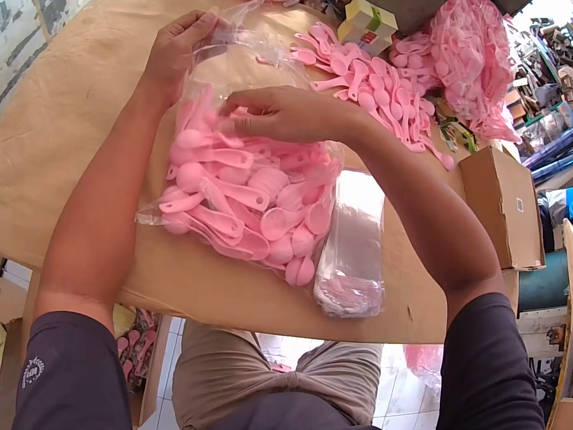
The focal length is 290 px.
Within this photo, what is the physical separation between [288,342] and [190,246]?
3.522ft

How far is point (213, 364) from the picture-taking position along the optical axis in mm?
504

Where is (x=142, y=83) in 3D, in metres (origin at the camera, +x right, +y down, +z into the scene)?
(-0.165, -0.159, 0.288)

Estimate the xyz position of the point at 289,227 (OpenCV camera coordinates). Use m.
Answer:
(0.003, 0.014, 0.333)

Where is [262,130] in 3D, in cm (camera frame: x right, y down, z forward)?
(-2.4, -8.8, 29.5)

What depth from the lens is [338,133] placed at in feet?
0.92

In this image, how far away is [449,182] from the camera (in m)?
0.56

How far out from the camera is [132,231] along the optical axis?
0.28 metres

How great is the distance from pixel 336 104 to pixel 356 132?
0.113 ft

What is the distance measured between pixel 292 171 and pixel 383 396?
1.59 m

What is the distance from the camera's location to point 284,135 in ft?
0.94

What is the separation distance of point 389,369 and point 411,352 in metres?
0.84

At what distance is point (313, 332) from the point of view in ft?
1.19

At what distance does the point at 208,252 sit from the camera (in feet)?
1.10

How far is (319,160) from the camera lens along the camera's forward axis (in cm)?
37.1

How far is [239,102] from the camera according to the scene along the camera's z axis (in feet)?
1.05

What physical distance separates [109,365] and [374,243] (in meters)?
0.36
